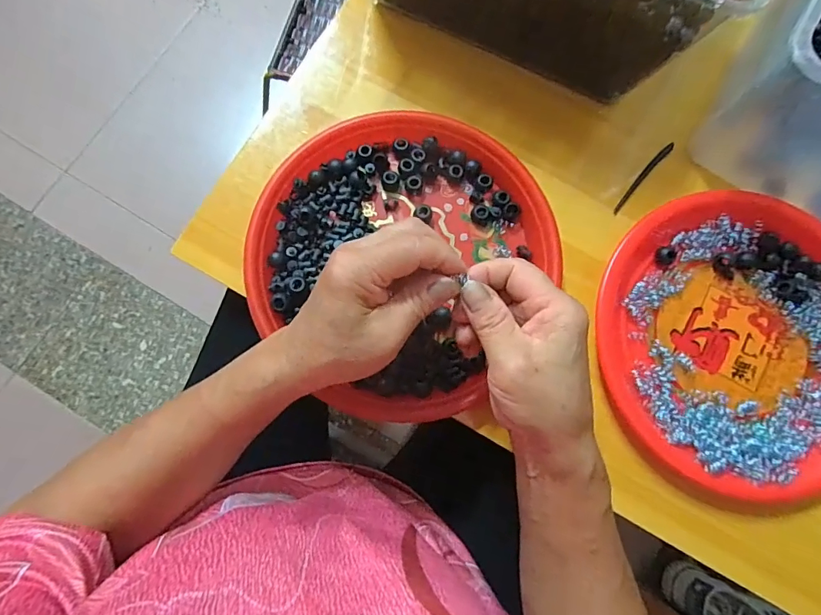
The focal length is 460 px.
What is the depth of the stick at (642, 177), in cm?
39.7
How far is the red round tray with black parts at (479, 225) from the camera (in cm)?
36.1
